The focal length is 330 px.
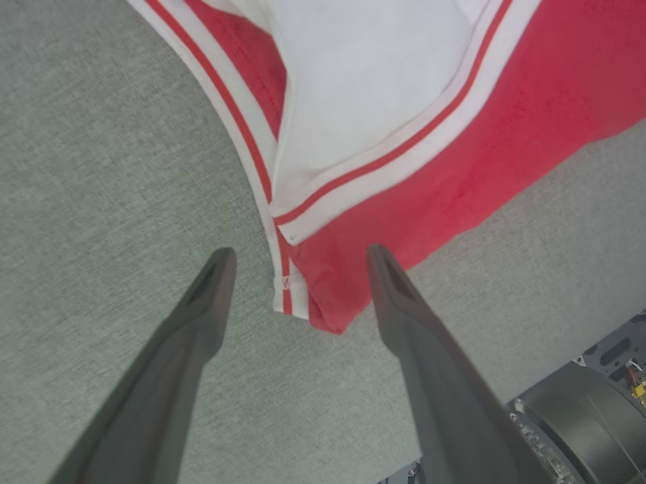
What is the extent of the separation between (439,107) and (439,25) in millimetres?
31

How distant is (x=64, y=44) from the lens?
0.381 feet

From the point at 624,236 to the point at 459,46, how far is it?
15.2 cm

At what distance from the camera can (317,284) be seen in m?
0.15

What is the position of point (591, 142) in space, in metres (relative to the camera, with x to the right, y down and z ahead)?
(0.134, -0.050, 0.159)

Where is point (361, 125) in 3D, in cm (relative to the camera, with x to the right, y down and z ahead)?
(1.5, -4.7, 13.0)

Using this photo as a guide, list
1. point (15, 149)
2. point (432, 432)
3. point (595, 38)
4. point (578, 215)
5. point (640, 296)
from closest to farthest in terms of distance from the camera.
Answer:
1. point (432, 432)
2. point (15, 149)
3. point (595, 38)
4. point (578, 215)
5. point (640, 296)

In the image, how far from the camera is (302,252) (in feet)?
0.47

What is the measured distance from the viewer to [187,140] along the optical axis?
129 millimetres

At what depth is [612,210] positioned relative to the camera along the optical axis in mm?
176

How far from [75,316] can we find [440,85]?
0.599 ft

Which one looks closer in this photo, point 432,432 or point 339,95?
point 432,432

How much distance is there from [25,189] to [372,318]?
160mm

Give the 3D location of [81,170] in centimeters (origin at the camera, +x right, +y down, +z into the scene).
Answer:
(-9.5, -2.8, 12.6)

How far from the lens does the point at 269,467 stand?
18.1cm

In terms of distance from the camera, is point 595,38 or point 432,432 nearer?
point 432,432

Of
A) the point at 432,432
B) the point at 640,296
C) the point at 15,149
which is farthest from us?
the point at 640,296

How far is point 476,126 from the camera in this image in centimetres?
14.1

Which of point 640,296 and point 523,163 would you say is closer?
point 523,163

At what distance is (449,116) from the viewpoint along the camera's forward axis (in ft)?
0.44

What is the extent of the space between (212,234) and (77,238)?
54mm

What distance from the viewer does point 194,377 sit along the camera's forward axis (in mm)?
76

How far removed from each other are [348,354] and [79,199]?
0.458ft
